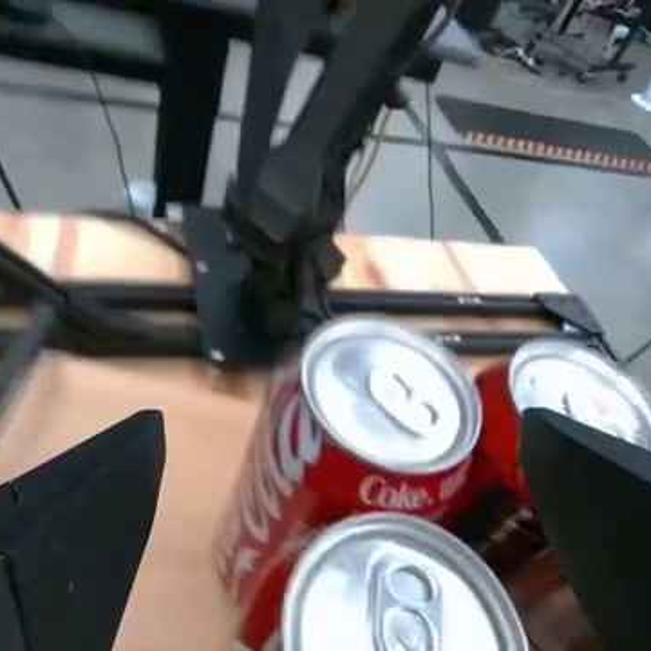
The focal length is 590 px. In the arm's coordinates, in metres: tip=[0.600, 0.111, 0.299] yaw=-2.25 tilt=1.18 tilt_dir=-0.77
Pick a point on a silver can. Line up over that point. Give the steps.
Silver can: pixel (393, 590)
Spot straight below the gripper: (304, 527)
Gap right in the image ≈ 0.021 m
Gap up in the image ≈ -0.013 m
Image right, in the arm's axes = (cos(yaw), sin(yaw)) = (cos(-2.25), sin(-2.25)) = (-0.628, -0.778)
Image up, in the arm's axes = (-sin(yaw), cos(yaw)) = (0.778, -0.628)
Move = gap right * image right + gap up * image up = 0.021 * (-0.628, -0.778) + (-0.013) * (0.778, -0.628) = (-0.023, -0.008) m
Target = tip + move = (0.600, 0.111) + (-0.023, -0.008) = (0.577, 0.103) m
Length of the move = sqrt((-0.023)^2 + (-0.008)^2) = 0.024 m
Lined up already (within 0.02 m)? 0.024 >= 0.02, so no
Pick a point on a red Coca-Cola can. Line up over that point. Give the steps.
Red Coca-Cola can: pixel (367, 422)
Spot straight below the gripper: (304, 527)
Gap right in the image ≈ 0.018 m
Gap up in the image ≈ 0.031 m
Image right, in the arm's axes = (cos(yaw), sin(yaw)) = (cos(-2.25), sin(-2.25)) = (-0.628, -0.778)
Image up, in the arm's axes = (-sin(yaw), cos(yaw)) = (0.778, -0.628)
Move = gap right * image right + gap up * image up = 0.018 * (-0.628, -0.778) + 0.031 * (0.778, -0.628) = (0.013, -0.033) m
Target = tip + move = (0.600, 0.111) + (0.013, -0.033) = (0.613, 0.078) m
Length of the move = sqrt(0.013^2 + (-0.033)^2) = 0.035 m
Lined up already (within 0.02 m)? 0.035 >= 0.02, so no
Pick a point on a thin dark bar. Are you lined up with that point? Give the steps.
Thin dark bar: pixel (18, 358)
Spot straight below the gripper: (304, 527)
Gap right in the image ≈ -0.106 m
Gap up in the image ≈ 0.104 m
Image right, in the arm's axes = (cos(yaw), sin(yaw)) = (cos(-2.25), sin(-2.25)) = (-0.628, -0.778)
Image up, in the arm's axes = (-sin(yaw), cos(yaw)) = (0.778, -0.628)
Move = gap right * image right + gap up * image up = -0.106 * (-0.628, -0.778) + 0.104 * (0.778, -0.628) = (0.147, 0.017) m
Target = tip + move = (0.600, 0.111) + (0.147, 0.017) = (0.747, 0.128) m
Length of the move = sqrt(0.147^2 + 0.017^2) = 0.148 m
Lined up (within 0.02 m)? 0.148 >= 0.02, so no
